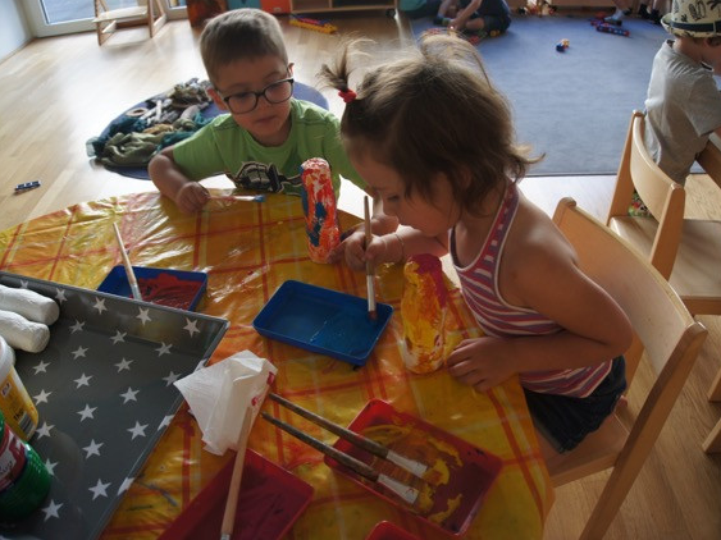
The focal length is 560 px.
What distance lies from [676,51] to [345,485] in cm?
160

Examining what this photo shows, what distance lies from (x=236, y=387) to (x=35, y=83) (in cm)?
397

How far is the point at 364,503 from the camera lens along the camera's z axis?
1.96 ft

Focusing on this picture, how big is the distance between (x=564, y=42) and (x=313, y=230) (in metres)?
3.63

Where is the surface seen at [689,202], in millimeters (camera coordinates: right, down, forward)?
(1361, -278, 2304)

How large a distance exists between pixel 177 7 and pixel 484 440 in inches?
202

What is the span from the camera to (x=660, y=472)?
1.36 meters

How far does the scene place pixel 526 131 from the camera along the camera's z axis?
9.58ft

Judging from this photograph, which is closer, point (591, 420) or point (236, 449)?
point (236, 449)

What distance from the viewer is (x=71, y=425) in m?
0.70

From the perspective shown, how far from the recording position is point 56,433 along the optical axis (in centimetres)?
69

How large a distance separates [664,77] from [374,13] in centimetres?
353

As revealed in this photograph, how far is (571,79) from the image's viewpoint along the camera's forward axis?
135 inches

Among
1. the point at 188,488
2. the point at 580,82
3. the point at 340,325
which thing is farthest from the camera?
the point at 580,82

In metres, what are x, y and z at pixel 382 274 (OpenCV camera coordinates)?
(0.04, 0.01, 0.91)

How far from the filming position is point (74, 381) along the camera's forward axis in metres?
0.76

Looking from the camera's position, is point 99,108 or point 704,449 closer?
point 704,449

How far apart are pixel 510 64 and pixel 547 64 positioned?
0.24 meters

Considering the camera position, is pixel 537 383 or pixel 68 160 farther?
pixel 68 160

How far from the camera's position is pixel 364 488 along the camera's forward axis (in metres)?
0.61

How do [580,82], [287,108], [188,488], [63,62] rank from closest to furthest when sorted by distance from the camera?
[188,488], [287,108], [580,82], [63,62]

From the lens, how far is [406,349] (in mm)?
734

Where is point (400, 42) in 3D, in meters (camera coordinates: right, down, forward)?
(0.28, -1.61, 3.96)
